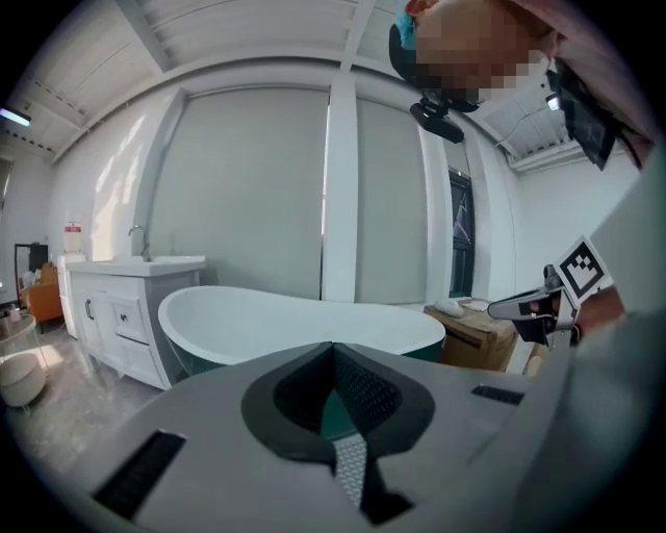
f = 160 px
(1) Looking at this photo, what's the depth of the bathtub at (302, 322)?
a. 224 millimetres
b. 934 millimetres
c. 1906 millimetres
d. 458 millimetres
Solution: b
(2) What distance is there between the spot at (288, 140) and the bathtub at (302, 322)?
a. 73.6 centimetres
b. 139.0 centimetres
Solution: b
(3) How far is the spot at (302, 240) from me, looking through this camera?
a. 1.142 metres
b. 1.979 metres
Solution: a
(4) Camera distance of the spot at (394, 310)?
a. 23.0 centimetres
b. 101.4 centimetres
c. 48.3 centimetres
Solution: b
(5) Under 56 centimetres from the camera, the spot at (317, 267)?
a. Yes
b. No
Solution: b
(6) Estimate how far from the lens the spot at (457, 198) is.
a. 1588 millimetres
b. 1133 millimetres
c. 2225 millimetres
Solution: a
